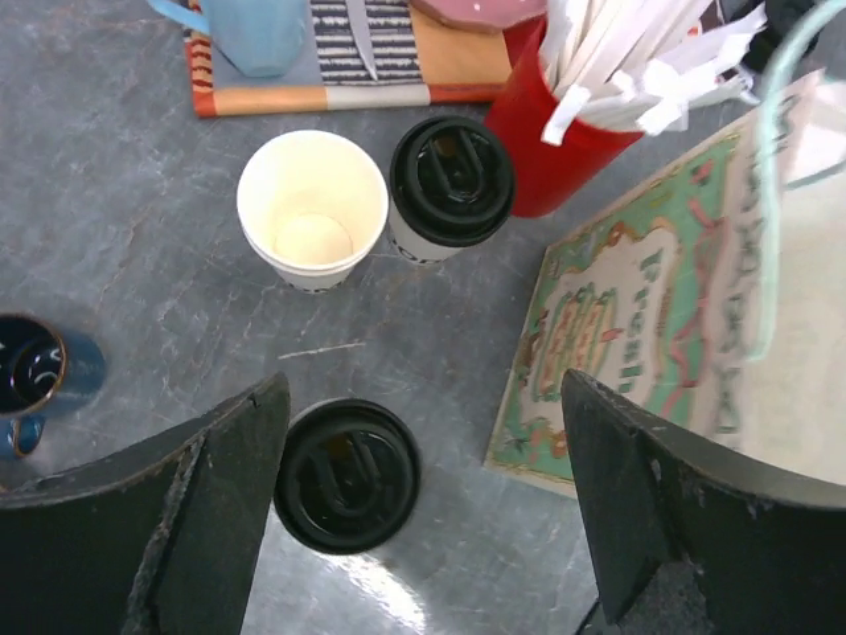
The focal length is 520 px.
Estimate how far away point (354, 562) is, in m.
0.399
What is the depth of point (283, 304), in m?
0.422
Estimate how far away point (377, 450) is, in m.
0.295
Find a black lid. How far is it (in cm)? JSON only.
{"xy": [348, 482], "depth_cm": 29.1}
